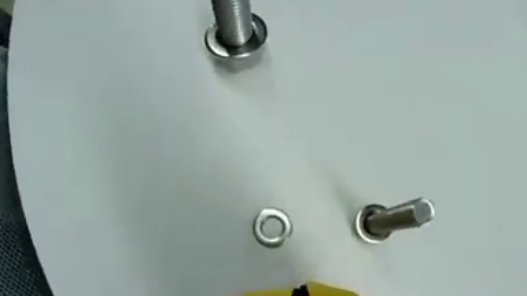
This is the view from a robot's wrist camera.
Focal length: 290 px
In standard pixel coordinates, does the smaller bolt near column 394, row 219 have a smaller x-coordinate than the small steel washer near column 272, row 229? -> no
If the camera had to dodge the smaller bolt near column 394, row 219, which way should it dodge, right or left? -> left
